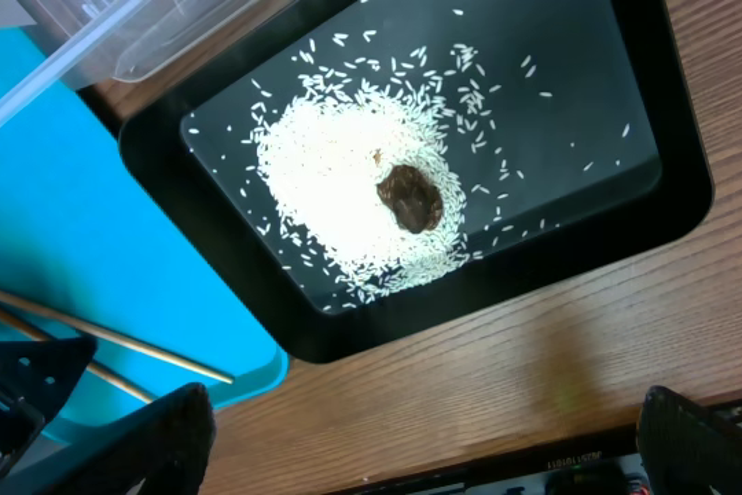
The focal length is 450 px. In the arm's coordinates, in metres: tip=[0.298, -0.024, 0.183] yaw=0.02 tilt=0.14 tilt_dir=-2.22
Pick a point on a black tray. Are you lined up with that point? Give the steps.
Black tray: at (624, 208)
Where the gripper would land: (453, 141)
Gap right in the picture: about 0.102 m
Gap up in the picture: about -0.036 m
Picture right, in the arm's axes = (cos(yaw), sin(yaw)) = (cos(0.02), sin(0.02)) = (1.000, 0.020)
Picture up, in the arm's axes = (-sin(yaw), cos(yaw)) = (-0.020, 1.000)
Move = gap right * picture right + gap up * picture up = 0.102 * (1.000, 0.020) + (-0.036) * (-0.020, 1.000) = (0.103, -0.034) m
New position = tip + move = (0.298, -0.024) + (0.103, -0.034) = (0.401, -0.058) m
Distance to move = sqrt(0.103^2 + (-0.034)^2) = 0.108 m
Lined up (within 0.02 m)? 0.108 >= 0.02, so no
